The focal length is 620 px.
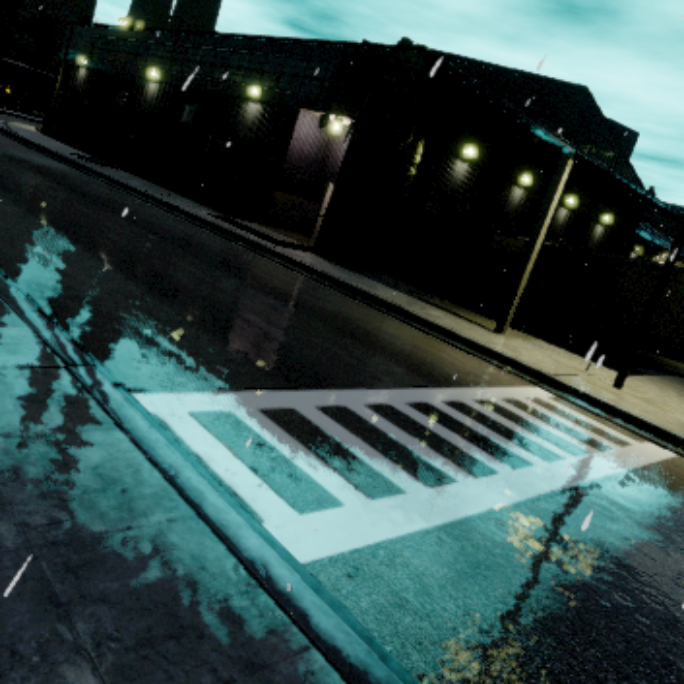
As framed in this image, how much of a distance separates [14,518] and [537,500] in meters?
6.26

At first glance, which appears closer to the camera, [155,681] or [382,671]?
[155,681]

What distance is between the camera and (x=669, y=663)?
5.88 metres

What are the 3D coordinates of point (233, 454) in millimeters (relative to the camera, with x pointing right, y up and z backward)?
(-1125, -1102, -6347)

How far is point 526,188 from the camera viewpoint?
28922mm

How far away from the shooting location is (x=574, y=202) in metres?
32.9

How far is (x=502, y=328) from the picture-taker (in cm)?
1876

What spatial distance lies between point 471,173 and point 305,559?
22.6 metres

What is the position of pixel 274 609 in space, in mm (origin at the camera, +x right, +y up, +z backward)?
(-451, -1622, -4056)

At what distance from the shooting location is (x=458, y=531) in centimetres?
665

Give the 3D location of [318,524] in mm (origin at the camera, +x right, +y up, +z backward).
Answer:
(-247, -1565, -5745)

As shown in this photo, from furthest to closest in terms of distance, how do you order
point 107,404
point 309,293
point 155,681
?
1. point 309,293
2. point 107,404
3. point 155,681

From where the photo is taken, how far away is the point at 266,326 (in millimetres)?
11580

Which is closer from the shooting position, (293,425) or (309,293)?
(293,425)

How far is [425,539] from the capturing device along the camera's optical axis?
624cm

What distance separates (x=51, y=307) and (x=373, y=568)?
18.8ft

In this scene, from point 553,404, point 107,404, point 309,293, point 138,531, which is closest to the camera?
point 138,531

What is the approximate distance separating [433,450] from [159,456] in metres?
4.34

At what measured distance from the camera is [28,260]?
10.1m

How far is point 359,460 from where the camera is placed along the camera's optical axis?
7390 millimetres

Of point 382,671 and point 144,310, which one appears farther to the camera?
point 144,310

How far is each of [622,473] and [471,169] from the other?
17128 mm

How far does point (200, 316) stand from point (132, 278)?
6.49 feet
